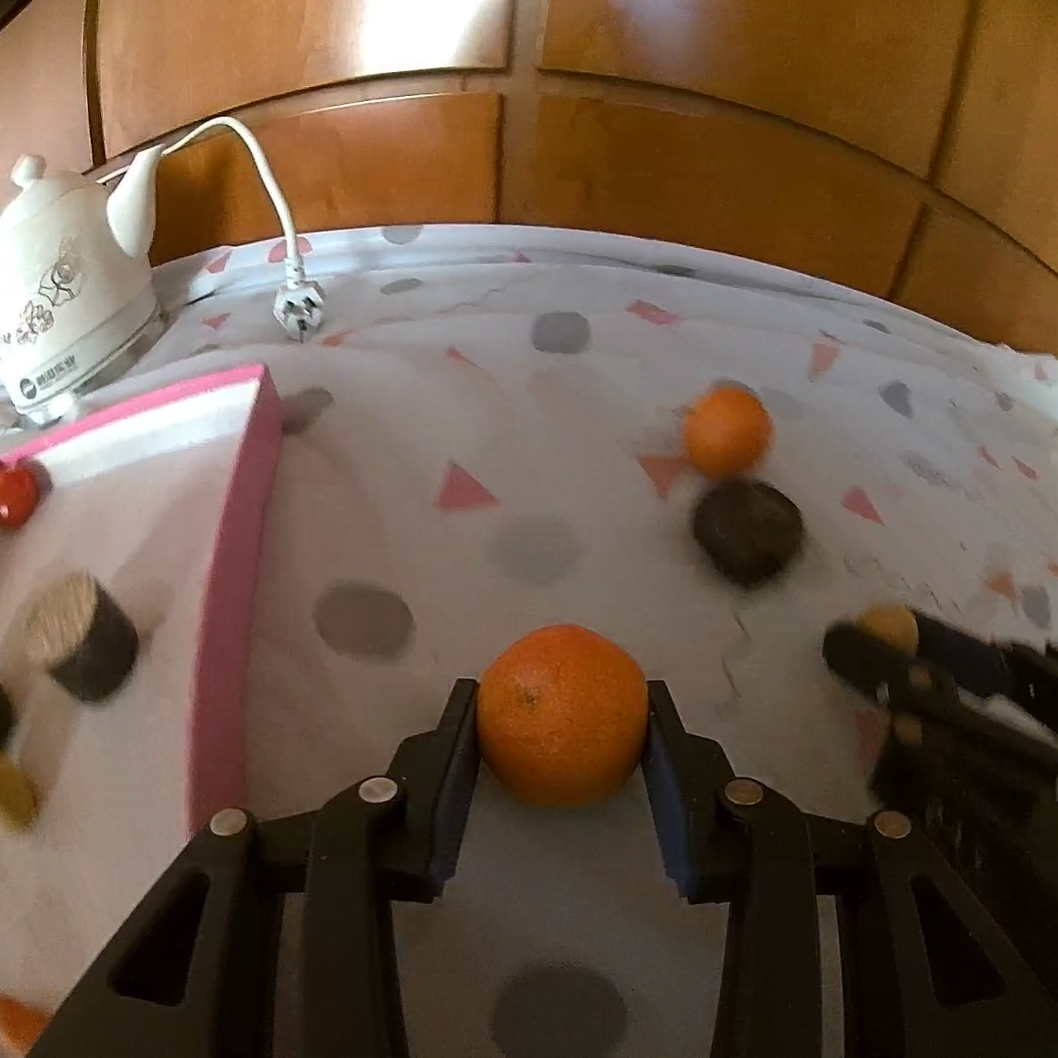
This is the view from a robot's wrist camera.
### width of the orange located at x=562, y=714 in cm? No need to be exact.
4 cm.

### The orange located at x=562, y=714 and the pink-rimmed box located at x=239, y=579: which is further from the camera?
The pink-rimmed box.

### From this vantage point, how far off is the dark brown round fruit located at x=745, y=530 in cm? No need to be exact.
16 cm.

